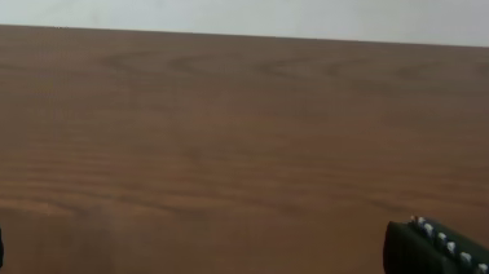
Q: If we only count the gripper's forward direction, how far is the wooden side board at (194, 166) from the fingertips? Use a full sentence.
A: The fingertips would draw even with the wooden side board after a forward move of 9.5 in.
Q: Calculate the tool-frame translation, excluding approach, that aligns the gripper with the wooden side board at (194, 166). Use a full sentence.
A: The sideways and vertical offset from the gripper's axis to the wooden side board at (194, 166) is 0.1 in to the left and 6.0 in down.
